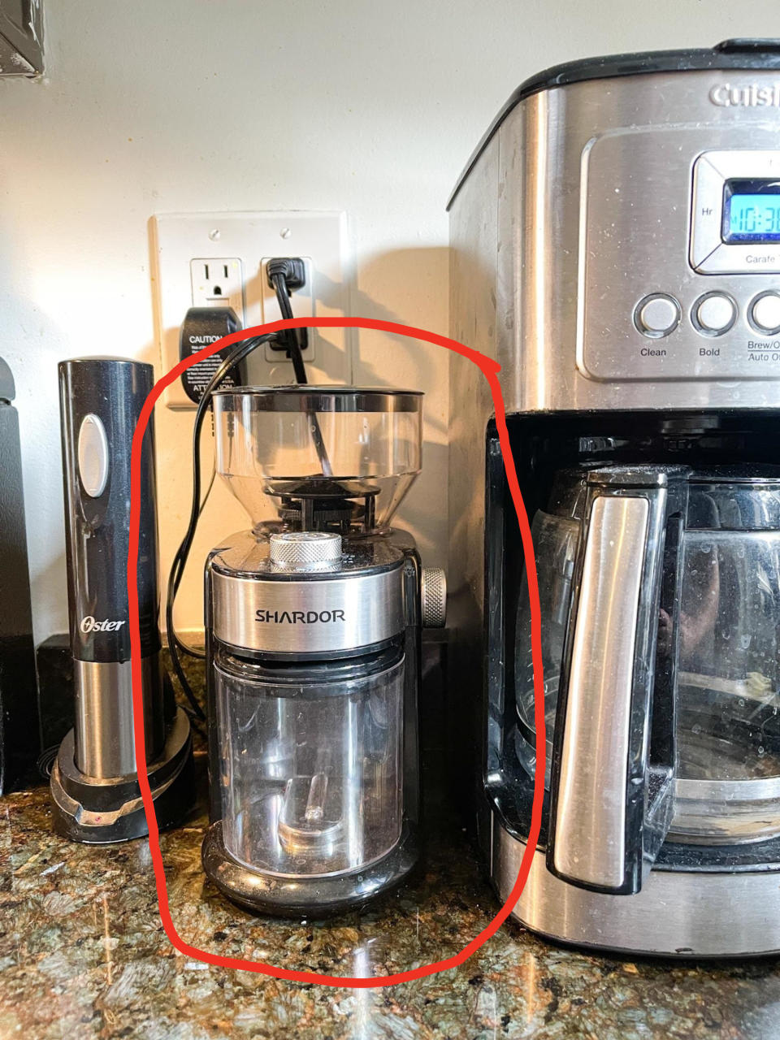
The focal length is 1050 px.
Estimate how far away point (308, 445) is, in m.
0.538
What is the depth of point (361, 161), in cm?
63.0
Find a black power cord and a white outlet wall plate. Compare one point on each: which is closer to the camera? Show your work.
Black power cord: pixel (234, 360), depth ≈ 56.7 cm
White outlet wall plate: pixel (256, 292), depth ≈ 63.6 cm
Depths: 56.7 < 63.6
Answer: black power cord
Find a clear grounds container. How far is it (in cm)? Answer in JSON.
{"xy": [310, 761], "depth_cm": 52.3}
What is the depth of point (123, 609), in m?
0.532
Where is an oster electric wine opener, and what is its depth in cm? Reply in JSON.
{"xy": [105, 616], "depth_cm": 52.9}
